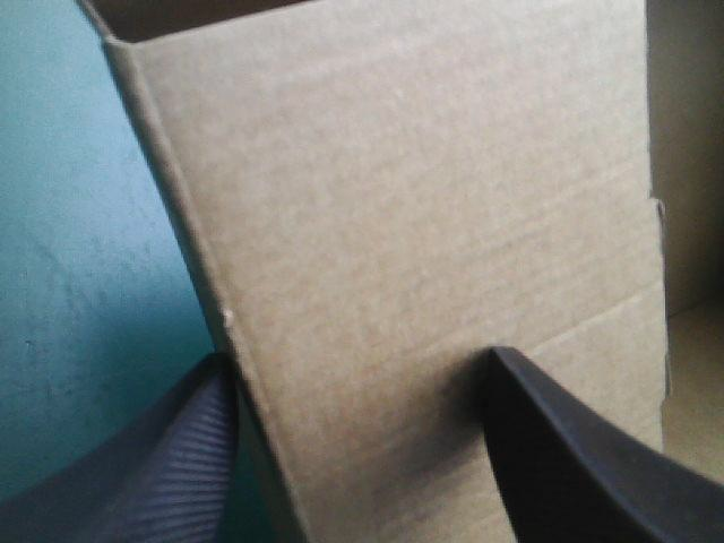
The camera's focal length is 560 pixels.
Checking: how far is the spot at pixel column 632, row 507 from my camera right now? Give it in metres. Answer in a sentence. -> I'd estimate 0.064 m.
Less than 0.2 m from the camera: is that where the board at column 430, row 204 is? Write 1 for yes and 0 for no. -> 1
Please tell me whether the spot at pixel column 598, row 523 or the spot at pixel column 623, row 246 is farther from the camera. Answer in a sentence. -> The spot at pixel column 623, row 246 is further.
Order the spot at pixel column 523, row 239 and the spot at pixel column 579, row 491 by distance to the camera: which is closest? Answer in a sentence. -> It's the spot at pixel column 579, row 491.
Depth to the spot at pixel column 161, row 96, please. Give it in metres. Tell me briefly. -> Somewhere near 0.084 m.
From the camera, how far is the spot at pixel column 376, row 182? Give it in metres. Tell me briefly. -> Looks like 0.100 m.
